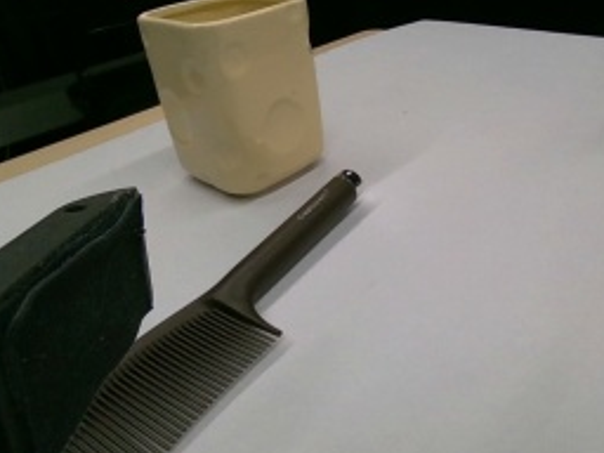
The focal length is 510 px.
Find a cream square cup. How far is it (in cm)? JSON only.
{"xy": [227, 41], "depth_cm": 27.1}
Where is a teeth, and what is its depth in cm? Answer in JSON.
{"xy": [171, 378], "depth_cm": 19.9}
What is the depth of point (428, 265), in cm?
25.6
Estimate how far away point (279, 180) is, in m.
0.330
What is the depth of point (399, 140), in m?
0.384
